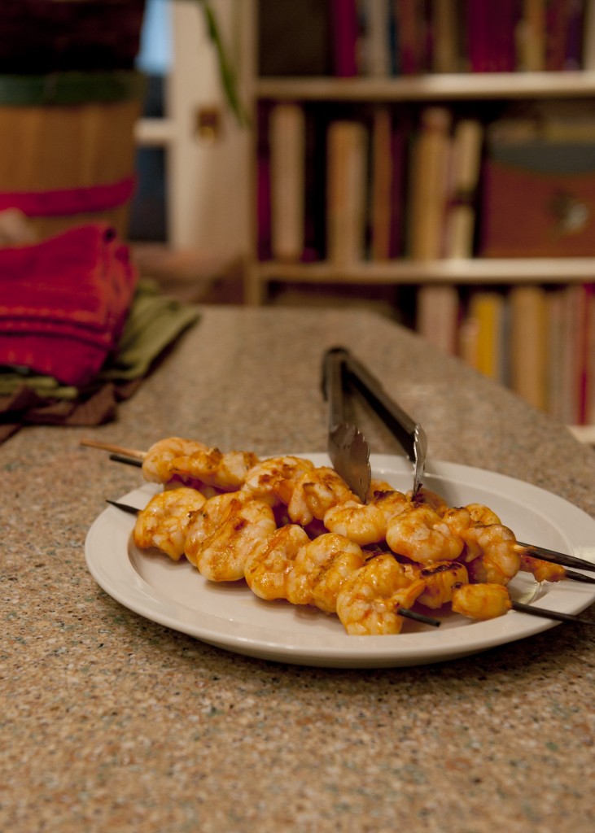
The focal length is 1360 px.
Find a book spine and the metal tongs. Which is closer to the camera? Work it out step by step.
Book spine: pixel (286, 180), depth ≈ 190.6 cm
Metal tongs: pixel (349, 433), depth ≈ 77.9 cm
Depths: 77.9 < 190.6
Closer to the camera: metal tongs
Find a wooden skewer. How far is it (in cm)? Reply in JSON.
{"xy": [114, 449], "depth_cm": 81.9}
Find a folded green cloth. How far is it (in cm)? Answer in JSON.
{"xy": [147, 333], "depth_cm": 121.2}
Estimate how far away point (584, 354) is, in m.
2.015
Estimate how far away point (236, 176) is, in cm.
213.5
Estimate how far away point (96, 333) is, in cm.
106.0
